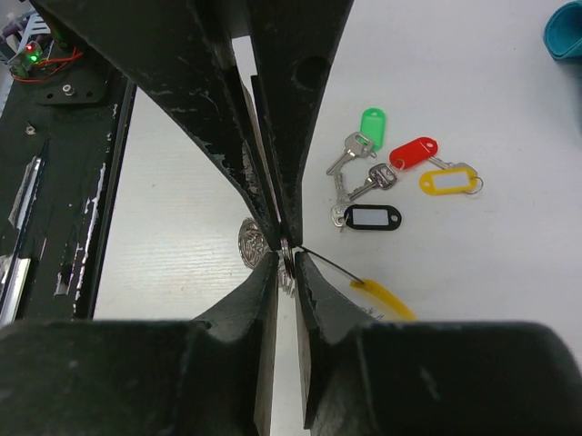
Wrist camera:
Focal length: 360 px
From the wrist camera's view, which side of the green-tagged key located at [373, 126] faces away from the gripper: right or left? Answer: right
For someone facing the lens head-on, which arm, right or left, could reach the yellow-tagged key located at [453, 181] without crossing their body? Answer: left
